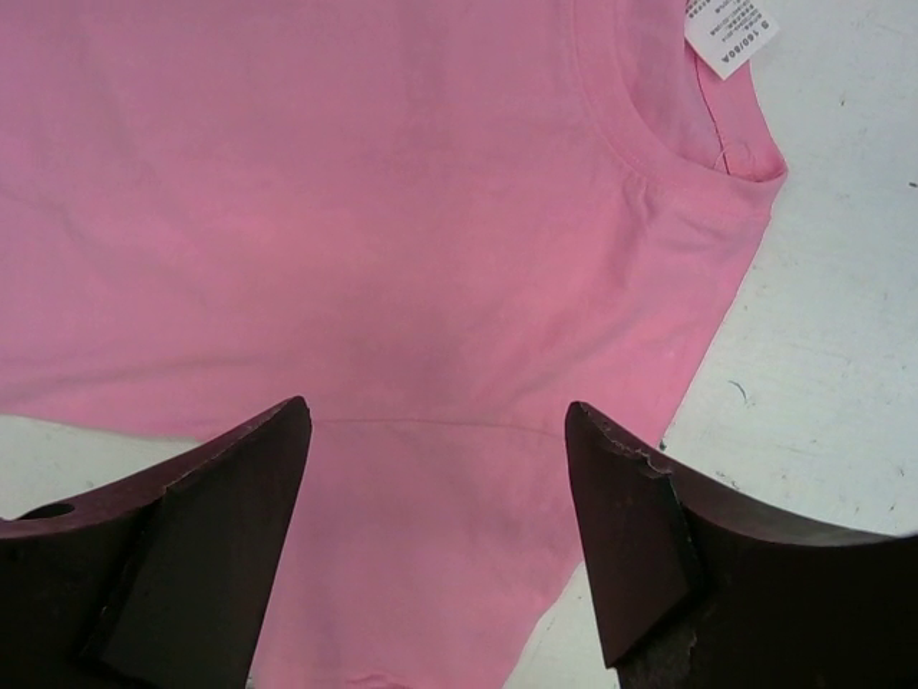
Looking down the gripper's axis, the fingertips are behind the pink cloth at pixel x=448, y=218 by 0.121 metres.
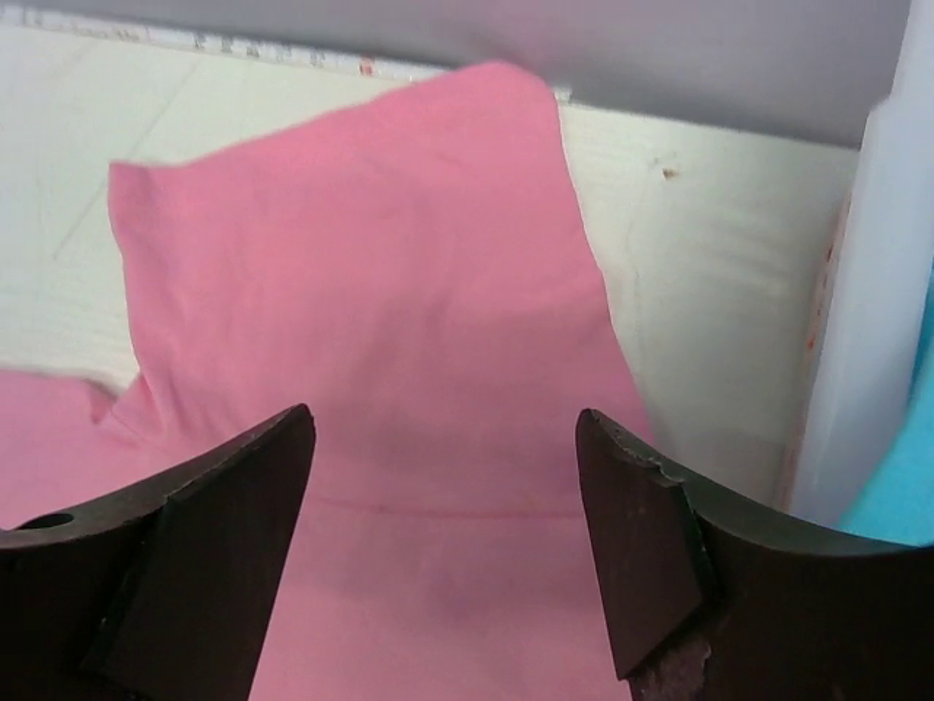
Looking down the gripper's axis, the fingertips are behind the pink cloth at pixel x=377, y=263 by 0.090 metres.
